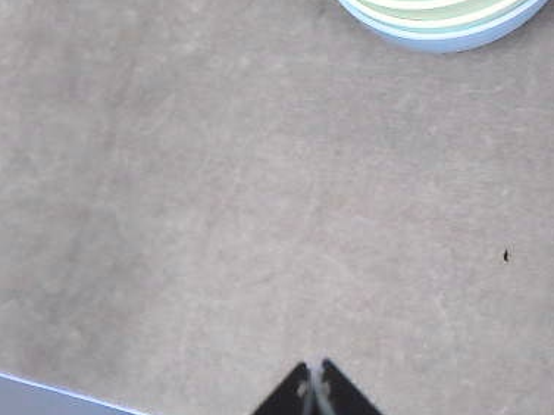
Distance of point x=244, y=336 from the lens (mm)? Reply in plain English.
The distance between the lens and point x=244, y=336 is 377 millimetres.
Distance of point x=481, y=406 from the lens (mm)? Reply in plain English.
The distance between the lens and point x=481, y=406 is 326 millimetres.
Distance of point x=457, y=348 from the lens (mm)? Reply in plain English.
The distance between the lens and point x=457, y=348 is 337 millimetres.
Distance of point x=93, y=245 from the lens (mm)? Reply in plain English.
The distance between the lens and point x=93, y=245 is 422 millimetres.
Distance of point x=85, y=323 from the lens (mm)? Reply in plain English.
The distance between the lens and point x=85, y=323 is 411 millimetres.
